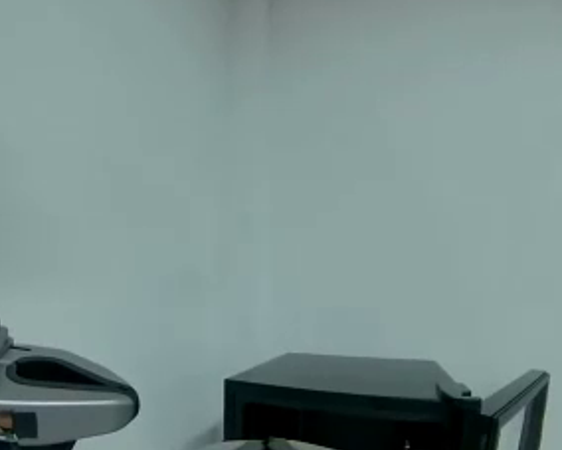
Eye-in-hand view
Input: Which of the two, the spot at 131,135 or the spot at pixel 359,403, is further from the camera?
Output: spot at 131,135
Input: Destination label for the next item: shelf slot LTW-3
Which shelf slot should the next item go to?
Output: The next item should go to shelf slot LTW-3.
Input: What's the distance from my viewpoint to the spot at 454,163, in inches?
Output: 32.2
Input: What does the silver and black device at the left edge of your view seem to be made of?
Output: It seems to be made of hard plastic, perhaps with some metal.
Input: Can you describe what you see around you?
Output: A large, plain, pale blue-green wall fills most of the view. Along the bottom there is a dark, box-shaped appliance that looks like a microwave with its door open. A rounded silver and black device pokes in from the left.
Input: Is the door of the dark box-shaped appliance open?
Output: Yes, its door is swung open to the right.
